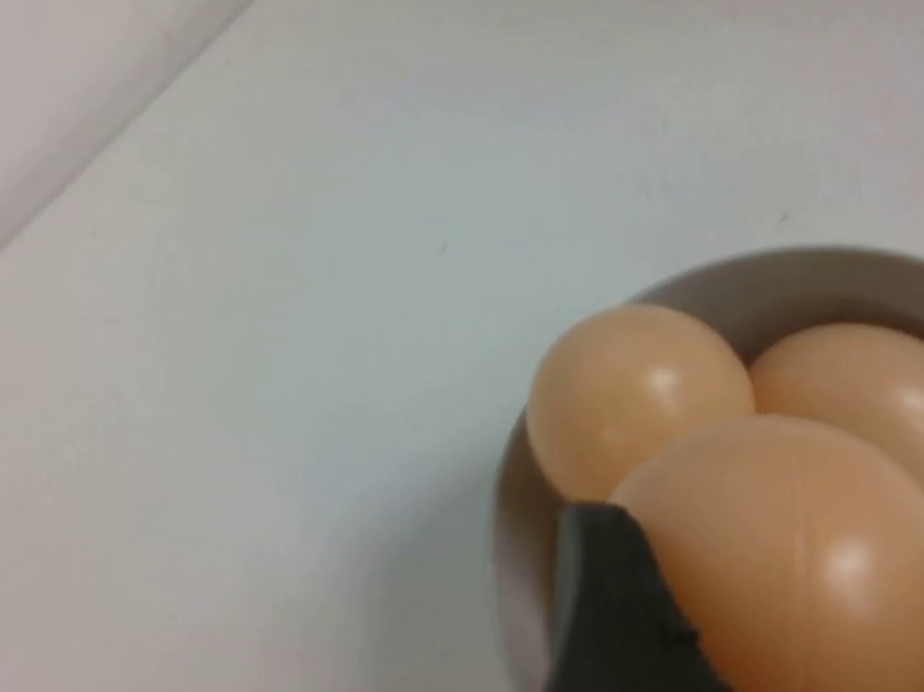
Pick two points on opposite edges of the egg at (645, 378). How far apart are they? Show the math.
Physical size ≈ 4.1 cm
Edges: (531, 446), (719, 336)
Apparent size = √((719 - 531)² + (446 - 336)²) = 218 px
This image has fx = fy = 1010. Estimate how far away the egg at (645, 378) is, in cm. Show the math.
Depth = focal length × physical size / apparent size = 1010 × 4.1 / 218 = 19.0 cm
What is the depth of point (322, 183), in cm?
35.3
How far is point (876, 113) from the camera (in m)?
0.295
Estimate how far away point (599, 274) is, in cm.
29.6
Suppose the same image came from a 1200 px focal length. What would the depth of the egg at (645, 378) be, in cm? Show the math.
Depth = focal length × physical size / apparent size = 1200 × 4.1 / 218 = 22.6 cm
